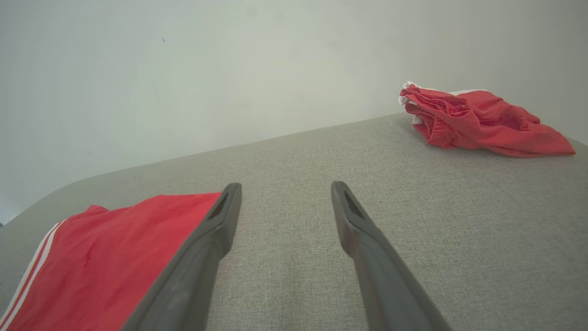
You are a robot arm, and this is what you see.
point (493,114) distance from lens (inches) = 9.8
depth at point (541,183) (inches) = 8.5
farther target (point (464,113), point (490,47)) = point (490,47)
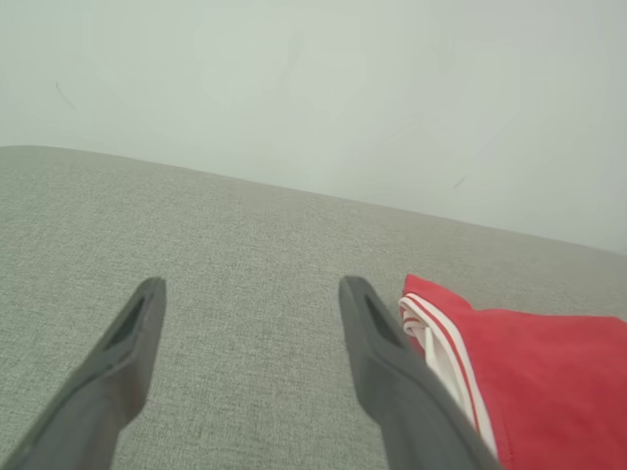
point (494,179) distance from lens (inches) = 26.8
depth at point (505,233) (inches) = 19.4
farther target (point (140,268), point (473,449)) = point (140,268)
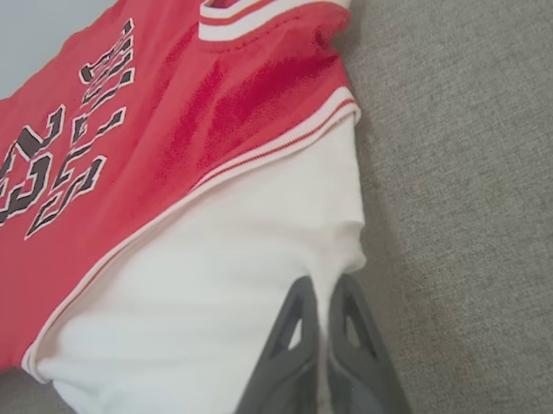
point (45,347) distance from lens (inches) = 7.7
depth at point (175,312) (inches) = 6.8
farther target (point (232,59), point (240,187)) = point (232,59)
